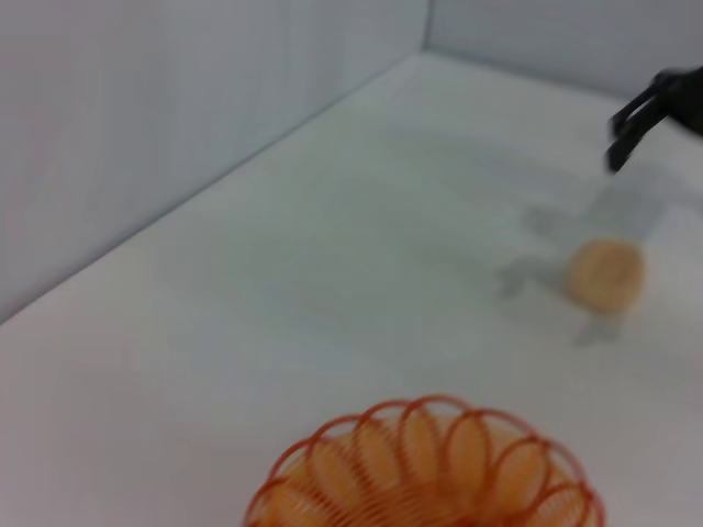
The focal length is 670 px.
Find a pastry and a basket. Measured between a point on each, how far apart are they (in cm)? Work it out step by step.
Pastry: at (604, 276), depth ~ 53.6 cm
Basket: at (428, 473), depth ~ 38.8 cm
Offset in the image plane ~ 19.4 cm
Depth offset = 53.6 - 38.8 = 14.8 cm
Straight-line distance = sqrt(offset in the image plane**2 + depth offset**2) = sqrt(19.4**2 + 14.8**2) = 24.4 cm
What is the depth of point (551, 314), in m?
0.543
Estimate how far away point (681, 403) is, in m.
0.476
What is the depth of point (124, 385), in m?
0.443
